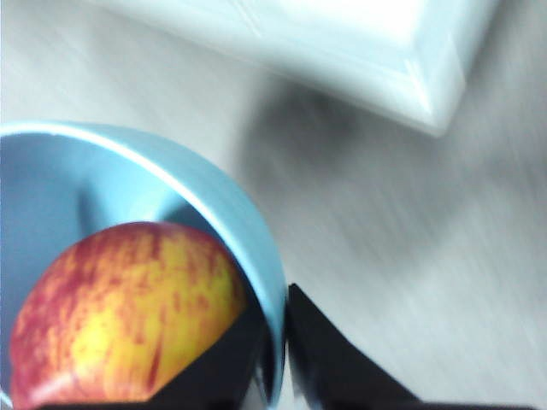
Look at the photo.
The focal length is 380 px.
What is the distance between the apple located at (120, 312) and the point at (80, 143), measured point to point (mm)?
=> 69
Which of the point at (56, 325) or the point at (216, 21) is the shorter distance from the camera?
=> point at (56, 325)
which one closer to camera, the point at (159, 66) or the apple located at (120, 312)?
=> apple located at (120, 312)
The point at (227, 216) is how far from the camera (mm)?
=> 92
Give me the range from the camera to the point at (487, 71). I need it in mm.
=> 158
